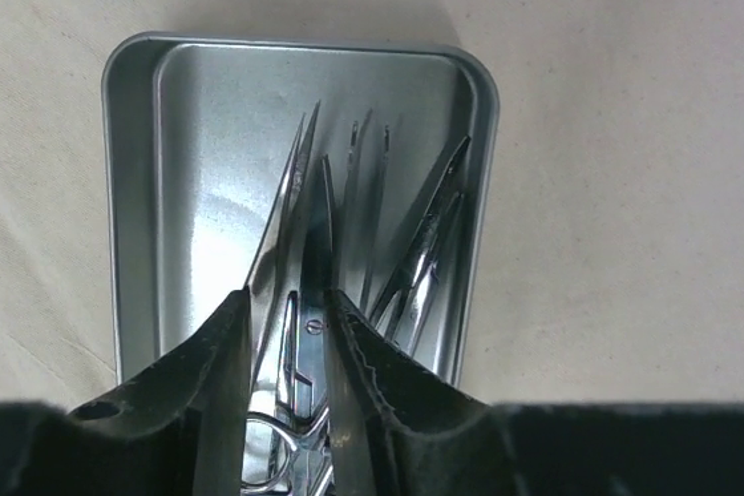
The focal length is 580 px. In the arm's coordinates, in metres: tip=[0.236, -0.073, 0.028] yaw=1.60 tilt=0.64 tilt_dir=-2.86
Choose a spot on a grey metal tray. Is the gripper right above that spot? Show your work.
Grey metal tray: at (206, 97)
Where the gripper would land: (294, 284)
Gap right in the image: about -0.025 m
Gap up in the image: about 0.051 m
Image right, in the arm's axes = (cos(yaw), sin(yaw)) = (cos(1.60), sin(1.60)) = (-0.029, 1.000)
Image up, in the arm's axes = (-sin(yaw), cos(yaw)) = (-1.000, -0.029)
Move = gap right * image right + gap up * image up = -0.025 * (-0.029, 1.000) + 0.051 * (-1.000, -0.029) = (-0.050, -0.026) m
New position = tip + move = (0.236, -0.073) + (-0.050, -0.026) = (0.186, -0.099) m
Distance to move = sqrt((-0.050)^2 + (-0.026)^2) = 0.056 m
Lined up (within 0.02 m)? 0.056 >= 0.02, so no
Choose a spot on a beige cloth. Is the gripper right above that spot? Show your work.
Beige cloth: at (660, 28)
Where the gripper would land: (294, 284)
Gap right in the image: about 0.085 m
Gap up in the image: about 0.068 m
Image right, in the arm's axes = (cos(yaw), sin(yaw)) = (cos(1.60), sin(1.60)) = (-0.029, 1.000)
Image up, in the arm's axes = (-sin(yaw), cos(yaw)) = (-1.000, -0.029)
Move = gap right * image right + gap up * image up = 0.085 * (-0.029, 1.000) + 0.068 * (-1.000, -0.029) = (-0.070, 0.083) m
New position = tip + move = (0.236, -0.073) + (-0.070, 0.083) = (0.166, 0.010) m
Distance to move = sqrt((-0.070)^2 + 0.083^2) = 0.109 m
Lined up (within 0.02 m)? 0.109 >= 0.02, so no
